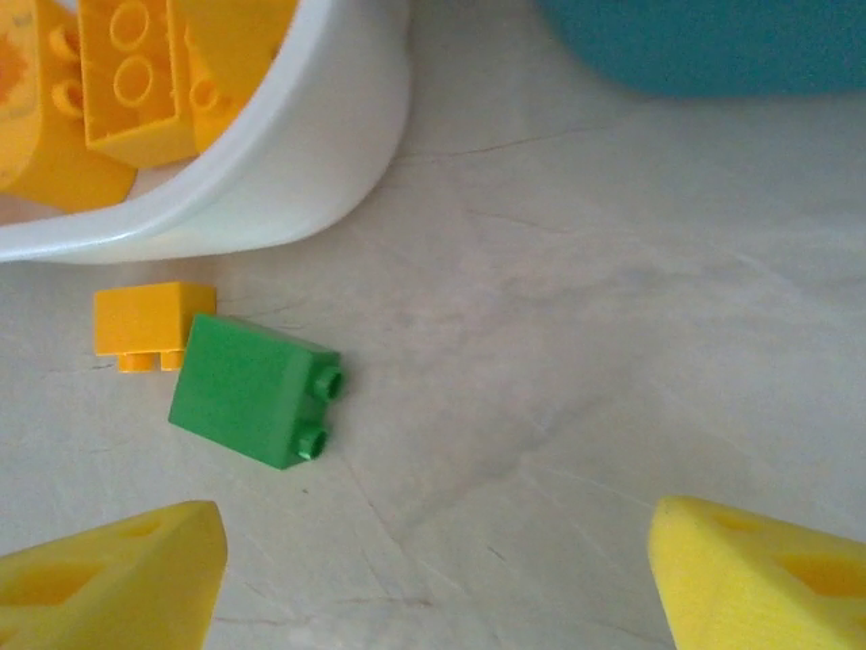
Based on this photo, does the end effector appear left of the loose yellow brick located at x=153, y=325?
nope

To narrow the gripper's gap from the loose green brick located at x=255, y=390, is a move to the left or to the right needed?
left

